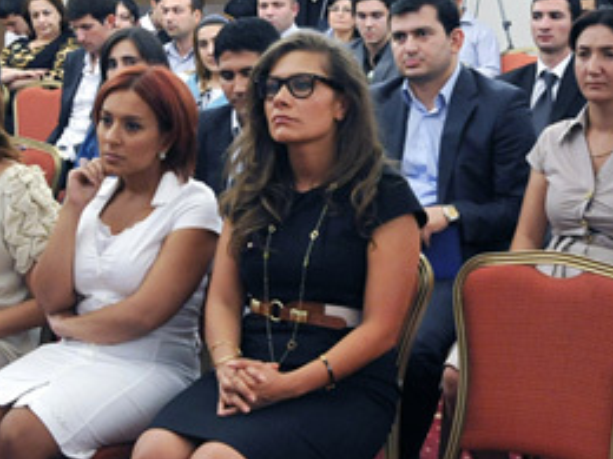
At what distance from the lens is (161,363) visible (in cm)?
338

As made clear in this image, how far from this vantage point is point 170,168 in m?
3.43

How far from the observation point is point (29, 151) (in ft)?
15.4

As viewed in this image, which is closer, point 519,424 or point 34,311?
point 519,424

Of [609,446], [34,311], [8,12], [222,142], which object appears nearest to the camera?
[609,446]

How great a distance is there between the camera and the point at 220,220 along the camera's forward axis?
133 inches

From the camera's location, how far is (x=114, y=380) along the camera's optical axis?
3277 mm

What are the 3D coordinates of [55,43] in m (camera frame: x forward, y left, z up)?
(8.15, 1.32, 0.98)

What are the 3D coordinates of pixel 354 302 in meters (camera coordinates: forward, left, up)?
(3.14, -0.10, -0.15)

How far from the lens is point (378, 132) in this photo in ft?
10.5

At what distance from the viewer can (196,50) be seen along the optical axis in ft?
19.7

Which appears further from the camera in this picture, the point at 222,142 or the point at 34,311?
the point at 222,142

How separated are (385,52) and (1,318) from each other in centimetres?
309

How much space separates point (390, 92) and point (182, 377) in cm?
125

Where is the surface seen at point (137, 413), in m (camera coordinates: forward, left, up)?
(3.27, 0.36, -0.39)

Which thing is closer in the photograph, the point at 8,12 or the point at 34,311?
the point at 34,311

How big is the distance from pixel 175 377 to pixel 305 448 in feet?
1.63

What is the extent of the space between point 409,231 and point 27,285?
1116 mm

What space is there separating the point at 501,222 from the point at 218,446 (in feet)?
4.55

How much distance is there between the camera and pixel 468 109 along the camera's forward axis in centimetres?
414

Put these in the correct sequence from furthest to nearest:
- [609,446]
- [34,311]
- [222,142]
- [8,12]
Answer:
1. [8,12]
2. [222,142]
3. [34,311]
4. [609,446]

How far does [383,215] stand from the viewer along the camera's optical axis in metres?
3.10

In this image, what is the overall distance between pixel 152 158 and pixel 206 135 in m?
1.02
